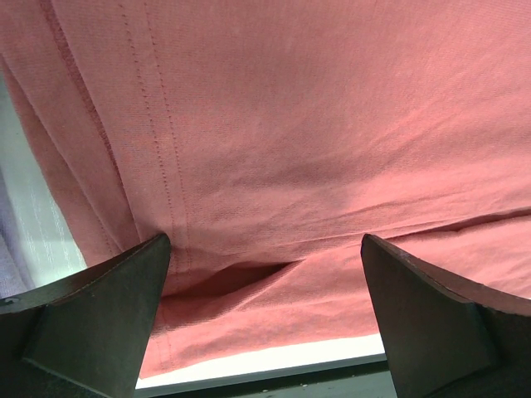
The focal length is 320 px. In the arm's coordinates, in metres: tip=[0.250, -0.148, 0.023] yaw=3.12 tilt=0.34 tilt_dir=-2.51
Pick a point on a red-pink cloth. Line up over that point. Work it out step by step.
Red-pink cloth: pixel (250, 278)
Where the gripper would land: (260, 246)
Error right in the image ≈ -0.006 m
Error up in the image ≈ -0.020 m
Image right, in the arm's axes = (cos(yaw), sin(yaw)) = (cos(3.12), sin(3.12)) = (-1.000, 0.022)
Image up, in the arm's axes = (-sin(yaw), cos(yaw)) = (-0.022, -1.000)
Move = error right × image right + error up × image up = -0.006 × (-1.000, 0.022) + (-0.020) × (-0.022, -1.000) = (0.006, 0.020) m
Goal = tip + move = (0.250, -0.148) + (0.006, 0.020) = (0.256, -0.128) m
Distance to move = √(0.006² + 0.020²) = 0.021 m
Lined up before moving (within 0.02 m)? 0.021 ≥ 0.02, so no
